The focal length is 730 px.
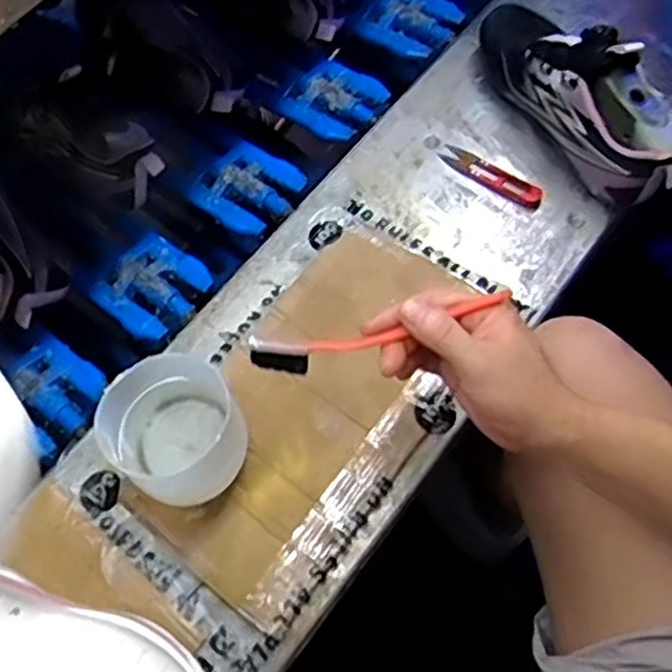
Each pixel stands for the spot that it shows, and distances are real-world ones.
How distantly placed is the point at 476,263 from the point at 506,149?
5.06 inches

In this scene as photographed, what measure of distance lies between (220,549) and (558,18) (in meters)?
0.625

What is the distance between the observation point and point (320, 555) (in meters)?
0.532

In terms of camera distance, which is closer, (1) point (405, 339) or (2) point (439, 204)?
(1) point (405, 339)

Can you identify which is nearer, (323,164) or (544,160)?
(544,160)

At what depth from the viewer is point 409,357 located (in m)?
0.482

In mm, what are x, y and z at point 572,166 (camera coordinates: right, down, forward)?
(212, -152, 660)

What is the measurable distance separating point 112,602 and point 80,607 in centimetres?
2.4

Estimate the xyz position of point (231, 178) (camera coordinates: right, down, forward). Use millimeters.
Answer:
(-105, -157, 719)

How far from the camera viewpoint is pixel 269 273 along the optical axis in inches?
25.39

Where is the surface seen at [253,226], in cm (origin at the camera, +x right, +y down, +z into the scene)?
(-8.1, -10.7, 70.5)

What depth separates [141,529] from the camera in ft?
1.806

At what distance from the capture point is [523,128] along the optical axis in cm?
69.4

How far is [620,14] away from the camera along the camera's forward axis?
2.527 feet

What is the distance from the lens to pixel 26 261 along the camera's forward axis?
648 millimetres

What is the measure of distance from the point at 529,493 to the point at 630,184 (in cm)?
27.1

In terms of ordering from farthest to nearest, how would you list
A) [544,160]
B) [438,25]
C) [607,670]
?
1. [438,25]
2. [544,160]
3. [607,670]

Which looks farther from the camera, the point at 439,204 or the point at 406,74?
the point at 406,74

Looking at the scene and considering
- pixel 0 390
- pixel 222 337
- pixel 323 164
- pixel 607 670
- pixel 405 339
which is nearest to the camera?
pixel 0 390

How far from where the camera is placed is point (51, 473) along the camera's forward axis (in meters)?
0.567

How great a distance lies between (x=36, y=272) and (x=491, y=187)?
1.384 ft

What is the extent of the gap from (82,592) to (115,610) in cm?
2.9

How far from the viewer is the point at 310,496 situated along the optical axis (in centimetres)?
55.5
